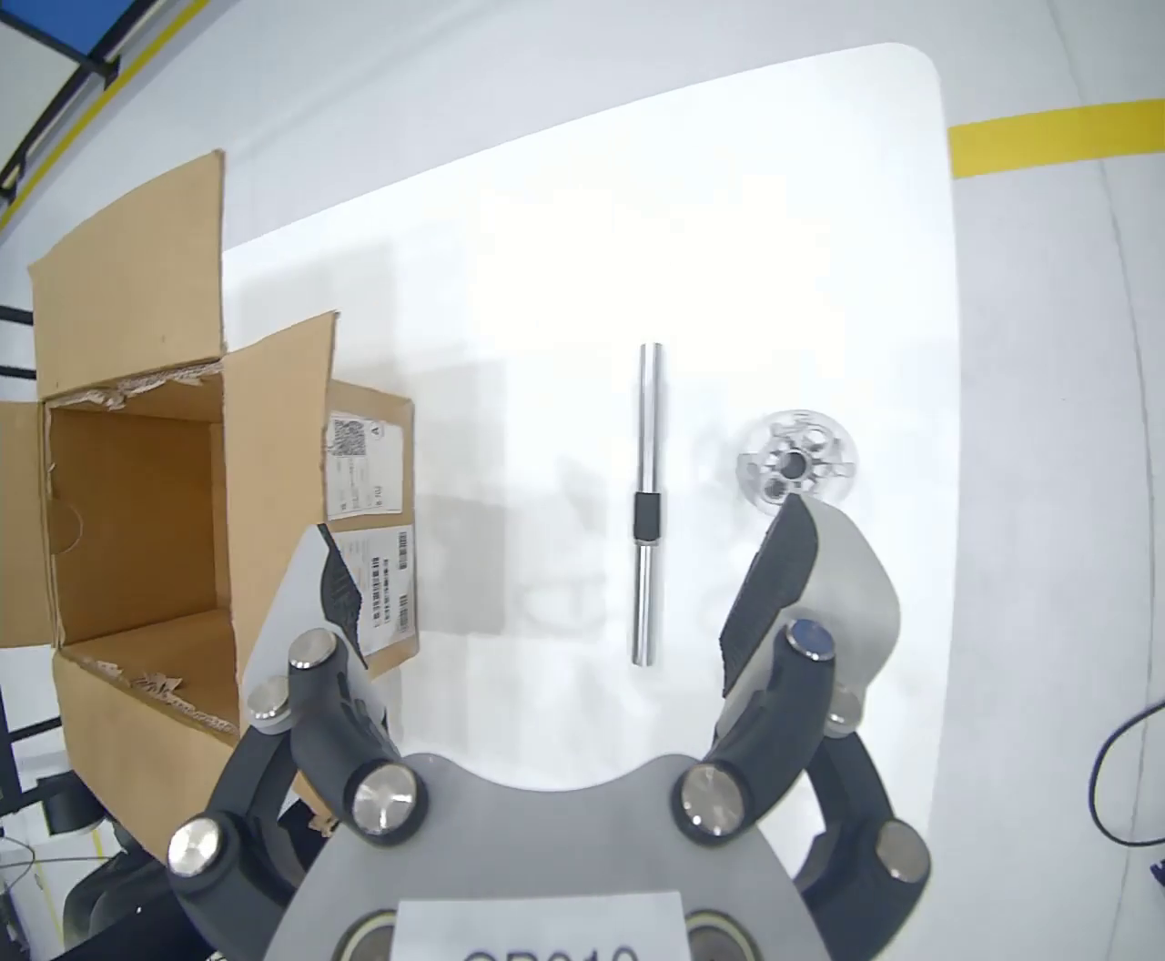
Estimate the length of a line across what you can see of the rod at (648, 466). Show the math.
Actual size ≈ 22.8 cm
Opposite edges: (641, 666), (653, 343)
Size in the image = sqrt((653 - 641)^2 + (666 - 343)^2) = 323 px
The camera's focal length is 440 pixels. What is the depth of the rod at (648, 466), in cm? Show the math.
Distance from the camera = focal length * actual size / size in the image = 440 * 22.8 / 323 = 31.1 cm
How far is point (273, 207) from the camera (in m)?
1.377
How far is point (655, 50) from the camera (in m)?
0.917
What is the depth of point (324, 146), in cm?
129.4
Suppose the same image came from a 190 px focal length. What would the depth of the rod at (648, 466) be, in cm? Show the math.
Distance from the camera = focal length * actual size / size in the image = 190 * 22.8 / 323 = 13.4 cm
